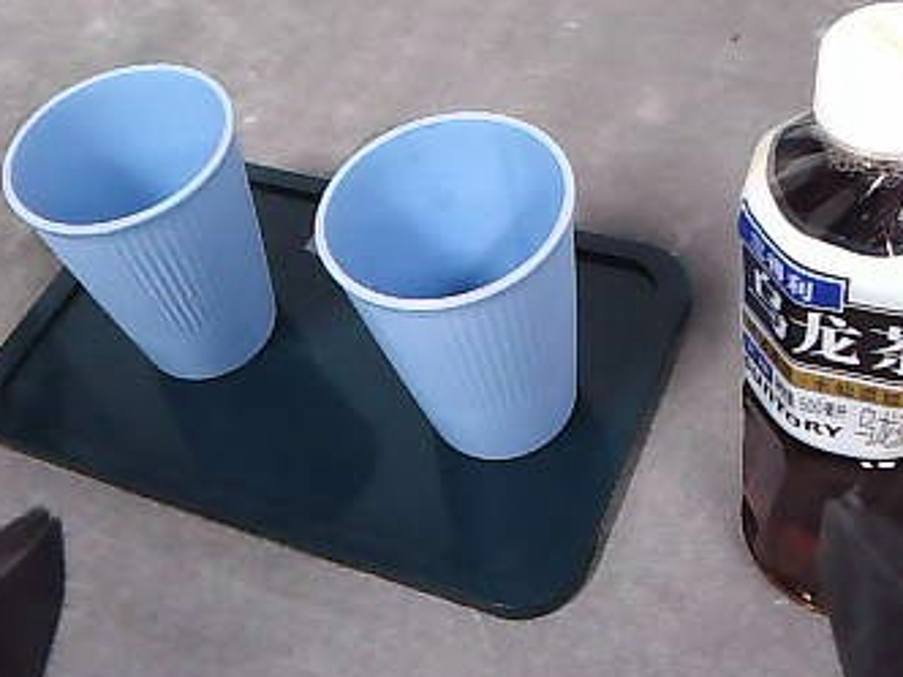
**From the wrist camera's view, if the gripper slides left, is it moving toward or away from the dark tea bottle at (882,202)?
(A) toward
(B) away from**
B

**Suppose you tipped the photo onto its side so its top edge faced right. Which of the white cap at (898,58) or the dark tea bottle at (882,202) would sit nearer the right edge?
(A) the white cap
(B) the dark tea bottle**
A

